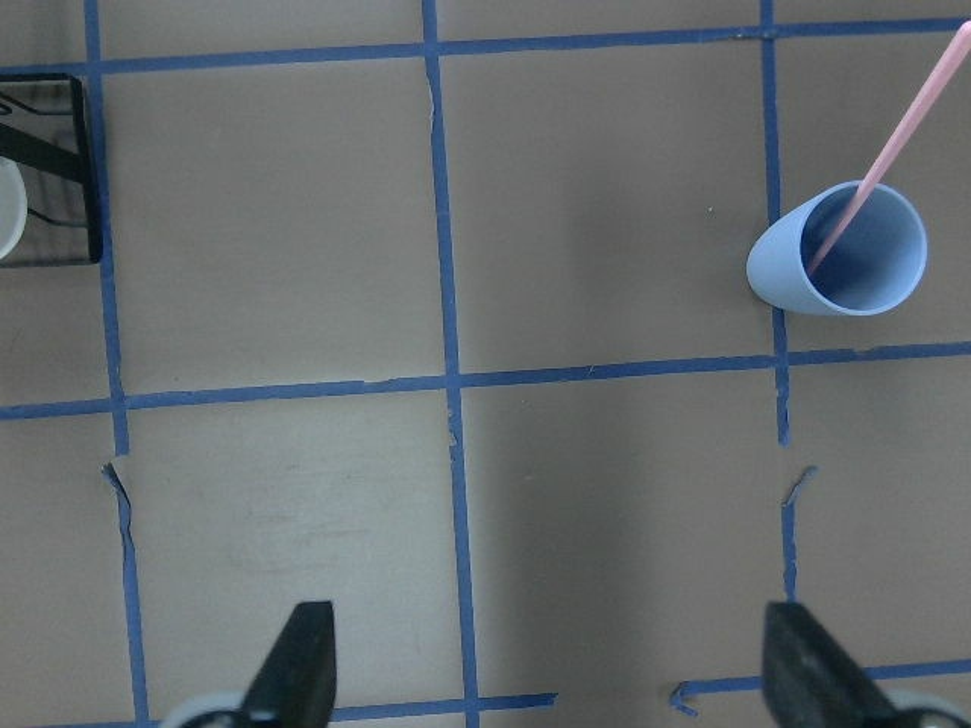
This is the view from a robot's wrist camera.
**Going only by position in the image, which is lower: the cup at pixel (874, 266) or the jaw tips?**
the jaw tips

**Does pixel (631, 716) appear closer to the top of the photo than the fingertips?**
no

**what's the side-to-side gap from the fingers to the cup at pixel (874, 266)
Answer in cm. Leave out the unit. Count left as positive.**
-23.3

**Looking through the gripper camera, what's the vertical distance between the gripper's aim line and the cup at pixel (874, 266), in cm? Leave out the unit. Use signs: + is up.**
8.9

